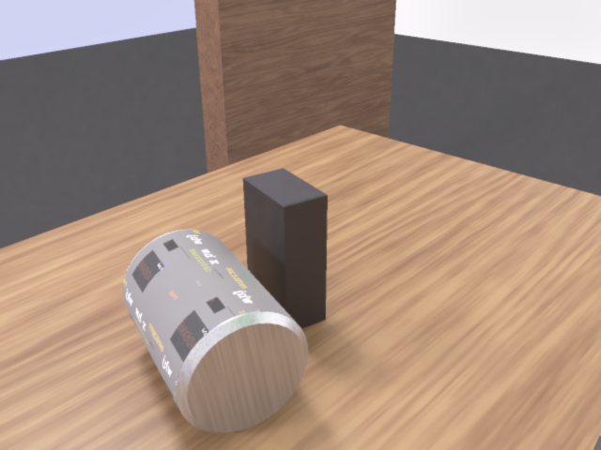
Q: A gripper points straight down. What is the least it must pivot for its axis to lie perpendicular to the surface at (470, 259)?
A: 0 deg
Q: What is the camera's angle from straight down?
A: 63 deg
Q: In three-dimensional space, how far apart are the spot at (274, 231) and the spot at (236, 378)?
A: 0.104 m
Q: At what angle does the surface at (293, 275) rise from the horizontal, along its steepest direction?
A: 90 deg
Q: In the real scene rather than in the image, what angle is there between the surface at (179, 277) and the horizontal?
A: 23 deg
